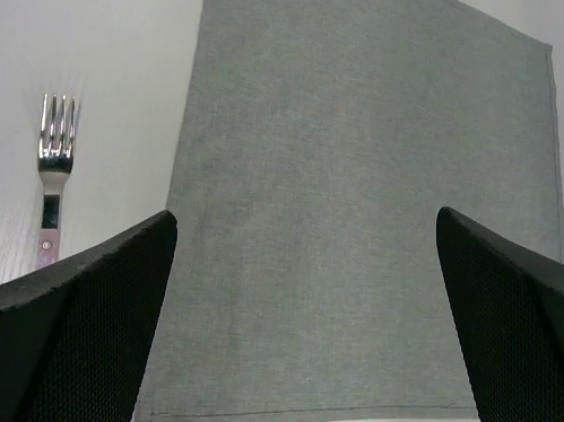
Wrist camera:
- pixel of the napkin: (369, 198)
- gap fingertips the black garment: no black garment in view
